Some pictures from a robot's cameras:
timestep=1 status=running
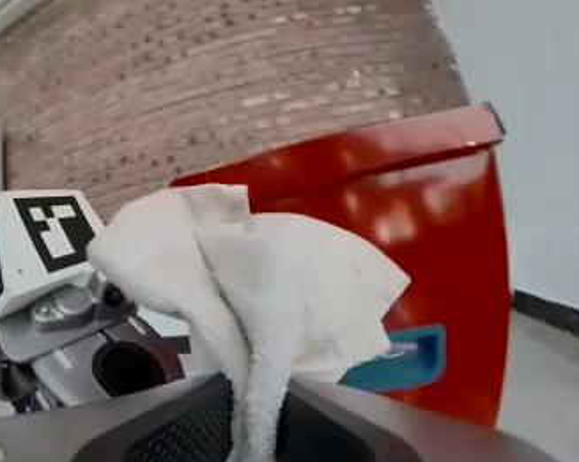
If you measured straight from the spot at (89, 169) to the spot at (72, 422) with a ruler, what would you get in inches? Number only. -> 61.5
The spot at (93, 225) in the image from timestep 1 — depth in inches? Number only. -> 6.2
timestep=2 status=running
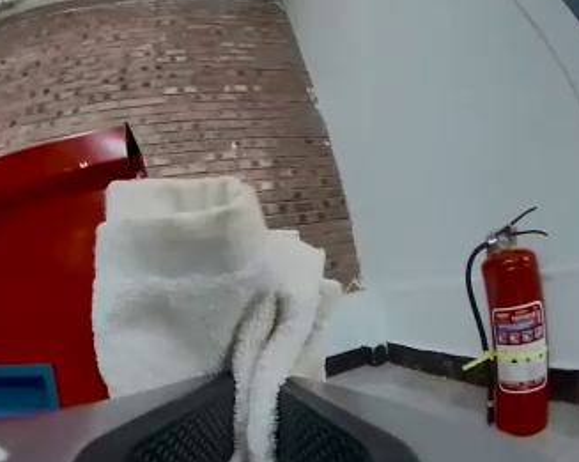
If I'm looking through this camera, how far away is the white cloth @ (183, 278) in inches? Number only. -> 3.8
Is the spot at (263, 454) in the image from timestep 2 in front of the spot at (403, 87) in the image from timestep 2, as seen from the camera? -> yes
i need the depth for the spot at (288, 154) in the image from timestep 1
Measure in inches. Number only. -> 5.7
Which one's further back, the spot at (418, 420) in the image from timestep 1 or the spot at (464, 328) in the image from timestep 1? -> spot at (464, 328) in the image from timestep 1
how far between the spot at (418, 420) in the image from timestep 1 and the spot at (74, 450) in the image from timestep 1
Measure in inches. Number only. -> 3.5
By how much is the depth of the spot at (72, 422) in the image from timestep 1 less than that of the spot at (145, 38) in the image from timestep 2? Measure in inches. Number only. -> 48.1
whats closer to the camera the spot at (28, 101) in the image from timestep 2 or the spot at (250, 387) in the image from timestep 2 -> spot at (250, 387) in the image from timestep 2
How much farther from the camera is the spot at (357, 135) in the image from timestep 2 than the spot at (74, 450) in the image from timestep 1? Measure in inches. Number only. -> 47.5
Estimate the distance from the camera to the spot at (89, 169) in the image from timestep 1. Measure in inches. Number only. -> 46.5
